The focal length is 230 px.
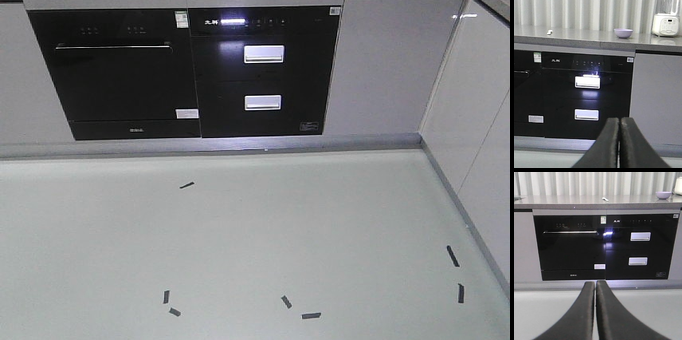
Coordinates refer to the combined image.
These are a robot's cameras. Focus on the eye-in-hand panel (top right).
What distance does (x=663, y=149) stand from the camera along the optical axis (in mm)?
1654

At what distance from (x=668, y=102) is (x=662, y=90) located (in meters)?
0.096

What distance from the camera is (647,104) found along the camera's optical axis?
1.538m

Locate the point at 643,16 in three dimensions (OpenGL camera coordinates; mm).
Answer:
(402, 595, -1974)

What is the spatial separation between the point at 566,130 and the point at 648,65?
29.05 inches

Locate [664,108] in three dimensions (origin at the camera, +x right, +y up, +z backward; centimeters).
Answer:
(45.8, -17.0, -153.6)

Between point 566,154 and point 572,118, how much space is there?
27.6cm

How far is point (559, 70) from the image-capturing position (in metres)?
1.510

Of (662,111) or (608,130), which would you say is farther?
(662,111)

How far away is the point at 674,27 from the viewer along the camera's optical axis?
5.718 ft

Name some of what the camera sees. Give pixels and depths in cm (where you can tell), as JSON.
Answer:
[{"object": "white blender", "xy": [667, 12], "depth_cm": 179.9}, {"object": "spoon", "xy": [550, 31]}]

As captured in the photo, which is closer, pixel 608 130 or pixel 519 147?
pixel 608 130

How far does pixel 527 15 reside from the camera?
81.62 inches

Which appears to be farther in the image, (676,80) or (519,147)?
(519,147)

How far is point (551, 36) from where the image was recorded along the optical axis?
4.885 ft

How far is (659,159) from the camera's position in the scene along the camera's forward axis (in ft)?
0.256

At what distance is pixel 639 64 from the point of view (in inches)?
56.91

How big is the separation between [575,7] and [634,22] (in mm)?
534
